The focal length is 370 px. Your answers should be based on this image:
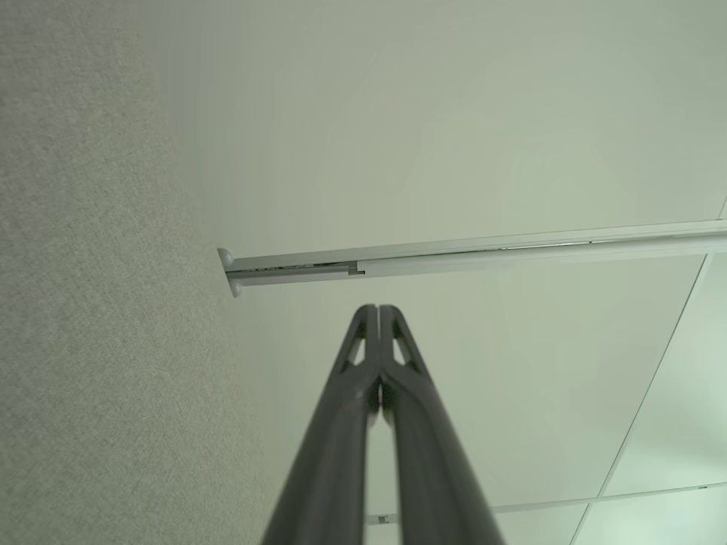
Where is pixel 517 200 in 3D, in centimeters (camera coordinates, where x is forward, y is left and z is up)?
(68.8, -29.1, 13.7)

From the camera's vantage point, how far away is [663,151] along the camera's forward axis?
0.614 m

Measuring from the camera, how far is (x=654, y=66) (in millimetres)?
561

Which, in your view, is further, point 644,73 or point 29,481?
point 644,73

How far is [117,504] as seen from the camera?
0.186 m

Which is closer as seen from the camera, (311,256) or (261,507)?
(261,507)

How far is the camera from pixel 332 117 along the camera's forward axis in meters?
0.627

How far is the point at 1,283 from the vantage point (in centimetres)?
14.9

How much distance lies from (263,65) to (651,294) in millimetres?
874

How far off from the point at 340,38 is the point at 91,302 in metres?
0.543

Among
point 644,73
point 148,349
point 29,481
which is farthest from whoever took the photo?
point 644,73

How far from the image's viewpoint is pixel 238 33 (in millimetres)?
575

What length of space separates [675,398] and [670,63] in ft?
2.660

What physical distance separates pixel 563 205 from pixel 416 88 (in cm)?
35.1

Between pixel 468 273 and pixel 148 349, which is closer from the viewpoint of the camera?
pixel 148 349

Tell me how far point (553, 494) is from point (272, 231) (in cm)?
115.3

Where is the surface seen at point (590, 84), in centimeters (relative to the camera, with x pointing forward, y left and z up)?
(59.4, -37.5, 31.3)

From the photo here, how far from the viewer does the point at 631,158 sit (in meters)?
0.627

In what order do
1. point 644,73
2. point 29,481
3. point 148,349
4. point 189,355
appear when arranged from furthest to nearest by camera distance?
point 644,73, point 189,355, point 148,349, point 29,481

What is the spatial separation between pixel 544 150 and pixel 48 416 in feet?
2.373

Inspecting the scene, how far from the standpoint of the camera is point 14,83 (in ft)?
0.548

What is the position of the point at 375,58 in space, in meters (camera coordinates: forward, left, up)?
(0.587, -0.020, 0.334)

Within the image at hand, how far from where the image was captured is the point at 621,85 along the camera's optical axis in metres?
0.585
